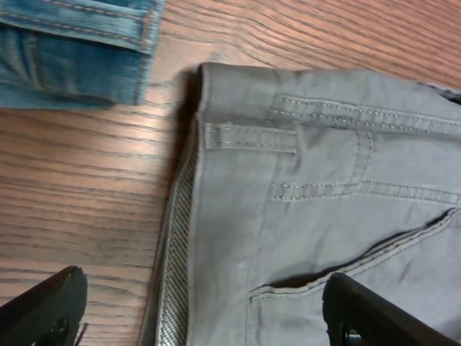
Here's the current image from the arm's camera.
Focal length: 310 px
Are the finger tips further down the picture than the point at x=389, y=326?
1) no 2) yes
1)
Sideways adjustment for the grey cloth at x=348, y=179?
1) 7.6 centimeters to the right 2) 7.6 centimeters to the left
1)
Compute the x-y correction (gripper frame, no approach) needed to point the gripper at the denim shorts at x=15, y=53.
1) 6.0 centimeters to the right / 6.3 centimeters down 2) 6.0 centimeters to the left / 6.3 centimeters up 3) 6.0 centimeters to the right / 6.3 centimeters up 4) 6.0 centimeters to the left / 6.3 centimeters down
2)
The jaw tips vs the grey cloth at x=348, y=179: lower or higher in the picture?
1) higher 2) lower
2)
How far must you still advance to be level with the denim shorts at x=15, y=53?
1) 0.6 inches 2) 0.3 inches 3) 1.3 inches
3)
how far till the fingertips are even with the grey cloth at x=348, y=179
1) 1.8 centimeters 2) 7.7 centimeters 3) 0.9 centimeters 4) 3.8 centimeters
2)
